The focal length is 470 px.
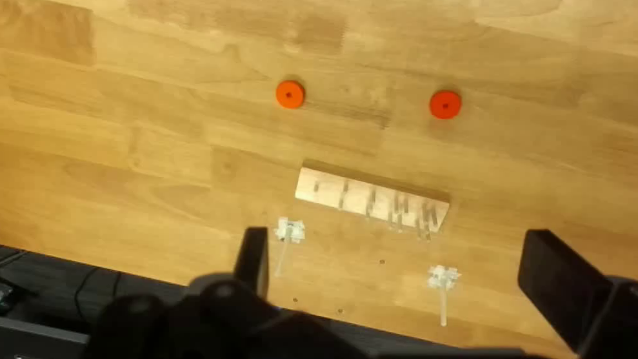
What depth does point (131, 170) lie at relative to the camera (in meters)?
0.714

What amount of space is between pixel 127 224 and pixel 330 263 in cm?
34.1

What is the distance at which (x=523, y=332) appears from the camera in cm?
79.2

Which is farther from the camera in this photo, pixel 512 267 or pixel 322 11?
pixel 512 267

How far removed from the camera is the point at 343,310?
817mm

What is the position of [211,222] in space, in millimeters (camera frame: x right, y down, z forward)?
(-171, 69, 749)

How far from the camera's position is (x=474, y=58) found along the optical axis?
0.574 m

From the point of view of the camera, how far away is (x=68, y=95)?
2.162 feet

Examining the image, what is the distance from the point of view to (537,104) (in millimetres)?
594

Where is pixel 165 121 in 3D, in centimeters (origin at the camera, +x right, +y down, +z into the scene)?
(-21.7, -8.1, 66.4)

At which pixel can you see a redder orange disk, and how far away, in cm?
[446,105], 60.1 cm

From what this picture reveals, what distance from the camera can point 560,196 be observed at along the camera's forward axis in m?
0.655

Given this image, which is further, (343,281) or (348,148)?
(343,281)

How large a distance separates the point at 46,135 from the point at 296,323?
0.732 m

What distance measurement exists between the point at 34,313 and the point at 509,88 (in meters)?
2.246

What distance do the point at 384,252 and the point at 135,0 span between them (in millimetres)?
494

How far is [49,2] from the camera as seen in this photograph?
23.44 inches

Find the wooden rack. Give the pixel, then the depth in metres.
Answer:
(329, 188), 0.678 metres

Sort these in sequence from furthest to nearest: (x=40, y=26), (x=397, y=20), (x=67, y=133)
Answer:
1. (x=67, y=133)
2. (x=40, y=26)
3. (x=397, y=20)
